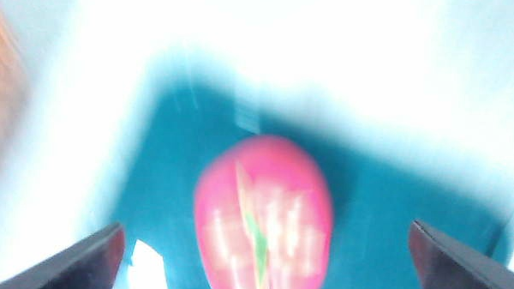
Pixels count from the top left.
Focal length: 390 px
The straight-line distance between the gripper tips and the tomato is 7.4 centimetres.
